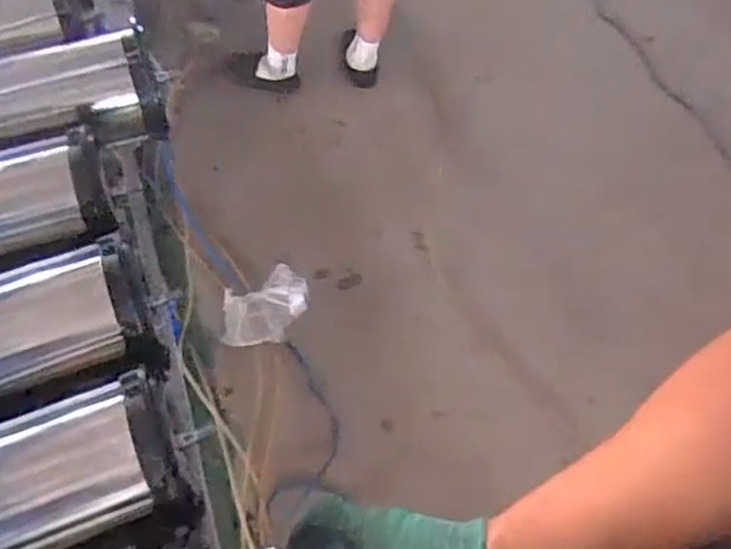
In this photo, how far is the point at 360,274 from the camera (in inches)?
68.73

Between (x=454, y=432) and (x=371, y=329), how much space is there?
30.6cm

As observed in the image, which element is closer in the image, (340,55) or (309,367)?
(309,367)

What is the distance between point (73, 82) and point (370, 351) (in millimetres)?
1030

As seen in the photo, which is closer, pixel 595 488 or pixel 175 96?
pixel 595 488

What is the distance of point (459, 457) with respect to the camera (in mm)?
1537

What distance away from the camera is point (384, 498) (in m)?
1.496

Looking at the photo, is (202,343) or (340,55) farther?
(340,55)

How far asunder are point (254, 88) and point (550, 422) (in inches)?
48.76

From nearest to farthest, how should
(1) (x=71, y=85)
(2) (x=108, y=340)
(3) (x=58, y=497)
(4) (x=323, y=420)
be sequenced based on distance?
(3) (x=58, y=497), (2) (x=108, y=340), (1) (x=71, y=85), (4) (x=323, y=420)

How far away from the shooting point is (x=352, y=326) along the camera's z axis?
5.546 ft

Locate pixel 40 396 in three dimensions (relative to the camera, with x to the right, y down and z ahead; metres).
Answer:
(-0.278, 0.105, 0.592)

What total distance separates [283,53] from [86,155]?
144.5 centimetres

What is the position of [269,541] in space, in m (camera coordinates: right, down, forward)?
(-0.192, 0.527, 1.405)

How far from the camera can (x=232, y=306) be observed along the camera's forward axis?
1.648m

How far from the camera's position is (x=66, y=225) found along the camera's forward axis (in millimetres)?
678

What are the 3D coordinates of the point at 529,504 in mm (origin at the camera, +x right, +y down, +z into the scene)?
(102, 145, 463)

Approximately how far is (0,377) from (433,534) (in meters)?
0.384

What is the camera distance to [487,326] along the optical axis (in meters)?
1.776

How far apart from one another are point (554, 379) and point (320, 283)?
0.573 meters

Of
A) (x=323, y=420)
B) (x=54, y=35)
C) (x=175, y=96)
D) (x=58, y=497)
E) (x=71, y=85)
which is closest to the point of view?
(x=58, y=497)

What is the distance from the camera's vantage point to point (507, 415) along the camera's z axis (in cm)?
158.3

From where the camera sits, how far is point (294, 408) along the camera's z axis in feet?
5.057
